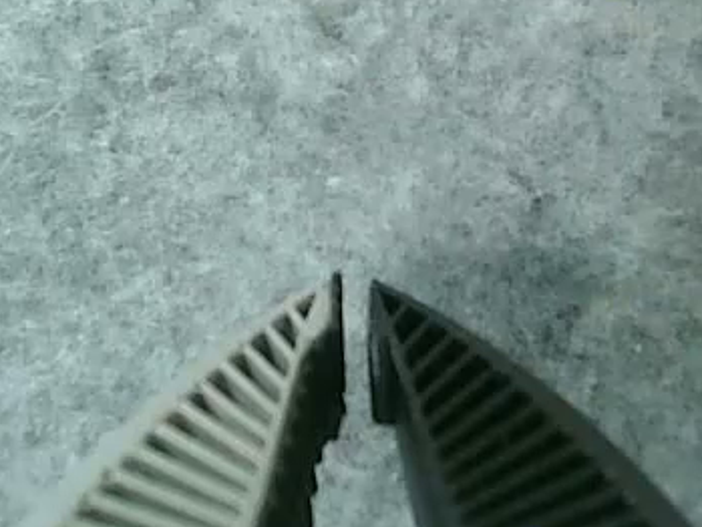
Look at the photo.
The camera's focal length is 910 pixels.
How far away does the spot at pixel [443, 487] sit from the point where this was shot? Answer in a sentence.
The camera sees the spot at pixel [443, 487] at a depth of 0.097 metres.
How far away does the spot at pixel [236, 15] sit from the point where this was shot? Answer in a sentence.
The camera sees the spot at pixel [236, 15] at a depth of 0.156 metres.
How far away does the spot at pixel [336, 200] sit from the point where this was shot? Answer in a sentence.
The camera sees the spot at pixel [336, 200] at a depth of 0.149 metres.
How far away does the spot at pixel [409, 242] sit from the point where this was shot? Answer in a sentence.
The camera sees the spot at pixel [409, 242] at a depth of 0.146 metres.
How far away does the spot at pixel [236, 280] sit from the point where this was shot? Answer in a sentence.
The camera sees the spot at pixel [236, 280] at a depth of 0.150 metres.
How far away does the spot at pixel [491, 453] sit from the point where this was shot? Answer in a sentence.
The camera sees the spot at pixel [491, 453] at a depth of 0.100 metres.
